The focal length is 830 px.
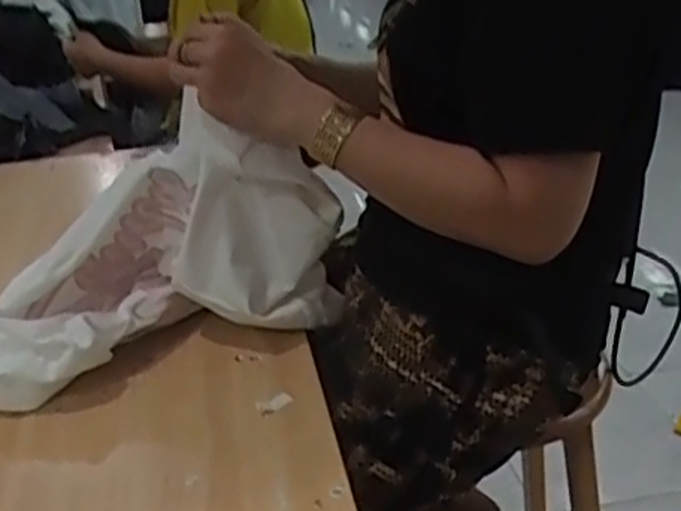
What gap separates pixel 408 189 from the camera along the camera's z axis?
649 millimetres

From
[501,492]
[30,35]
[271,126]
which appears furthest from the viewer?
[30,35]

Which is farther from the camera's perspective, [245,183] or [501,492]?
[501,492]

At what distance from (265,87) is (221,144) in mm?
67

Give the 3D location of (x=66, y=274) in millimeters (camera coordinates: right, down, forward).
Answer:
(-249, 17, 749)

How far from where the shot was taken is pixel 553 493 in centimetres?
155.9

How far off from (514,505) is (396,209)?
1032 mm

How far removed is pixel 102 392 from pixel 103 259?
0.163 metres

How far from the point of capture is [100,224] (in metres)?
0.768

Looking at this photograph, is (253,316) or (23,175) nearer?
(253,316)

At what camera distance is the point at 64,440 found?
655 mm

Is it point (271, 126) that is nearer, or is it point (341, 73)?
point (271, 126)

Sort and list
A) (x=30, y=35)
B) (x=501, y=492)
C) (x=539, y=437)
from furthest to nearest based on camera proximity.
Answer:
(x=30, y=35) > (x=501, y=492) > (x=539, y=437)

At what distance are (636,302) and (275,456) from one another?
1.084 ft

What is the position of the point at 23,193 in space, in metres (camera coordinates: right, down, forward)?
(-0.462, -0.090, 1.201)

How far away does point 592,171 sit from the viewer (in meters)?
0.610

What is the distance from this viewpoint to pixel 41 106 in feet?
4.755

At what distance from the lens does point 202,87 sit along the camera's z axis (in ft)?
2.212

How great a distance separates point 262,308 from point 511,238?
0.248 meters

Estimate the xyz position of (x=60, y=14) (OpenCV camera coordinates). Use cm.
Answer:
(-70.2, -60.5, 207.3)

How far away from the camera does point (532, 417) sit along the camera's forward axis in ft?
2.395

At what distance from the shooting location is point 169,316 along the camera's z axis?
0.768 m

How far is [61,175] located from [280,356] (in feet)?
2.071
